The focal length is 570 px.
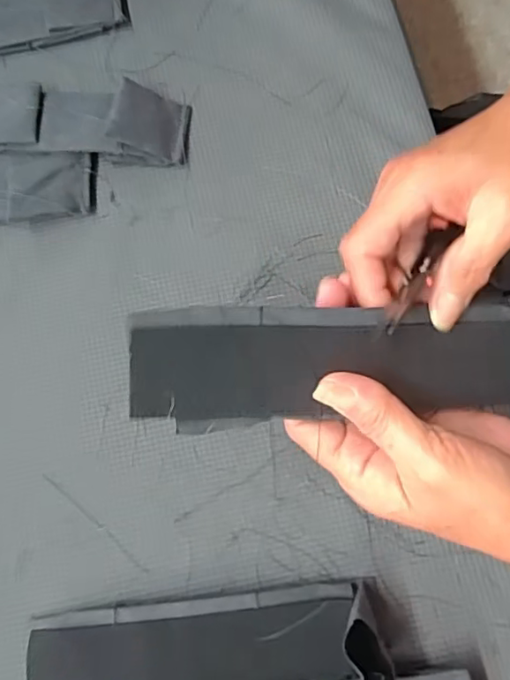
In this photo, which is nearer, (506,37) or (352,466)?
(352,466)

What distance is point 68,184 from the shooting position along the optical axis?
0.362 meters

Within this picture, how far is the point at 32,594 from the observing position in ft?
1.132

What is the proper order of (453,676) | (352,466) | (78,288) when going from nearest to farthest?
1. (352,466)
2. (453,676)
3. (78,288)

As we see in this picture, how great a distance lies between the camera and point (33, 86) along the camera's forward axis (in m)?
0.361

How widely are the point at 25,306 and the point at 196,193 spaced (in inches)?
5.23

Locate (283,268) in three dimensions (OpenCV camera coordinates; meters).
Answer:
(0.018, -0.050, 0.363)

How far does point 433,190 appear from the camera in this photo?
0.228 metres

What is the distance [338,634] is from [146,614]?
10.4cm

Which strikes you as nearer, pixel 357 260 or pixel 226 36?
pixel 357 260

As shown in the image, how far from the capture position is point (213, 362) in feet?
0.768

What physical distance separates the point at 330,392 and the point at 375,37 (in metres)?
0.277

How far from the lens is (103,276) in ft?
1.196

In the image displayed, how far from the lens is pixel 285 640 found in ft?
1.070

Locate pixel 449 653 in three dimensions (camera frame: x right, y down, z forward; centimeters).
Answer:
(10.8, 17.0, 34.0)

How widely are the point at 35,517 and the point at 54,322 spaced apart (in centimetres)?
11.7

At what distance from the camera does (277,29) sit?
15.00 inches

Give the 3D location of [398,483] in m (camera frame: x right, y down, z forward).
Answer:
(0.055, 0.052, 0.228)

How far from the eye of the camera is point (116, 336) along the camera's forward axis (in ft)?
1.183

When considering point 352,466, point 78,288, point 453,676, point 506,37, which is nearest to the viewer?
point 352,466

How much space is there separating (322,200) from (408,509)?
210mm

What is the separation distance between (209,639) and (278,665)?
0.128 feet
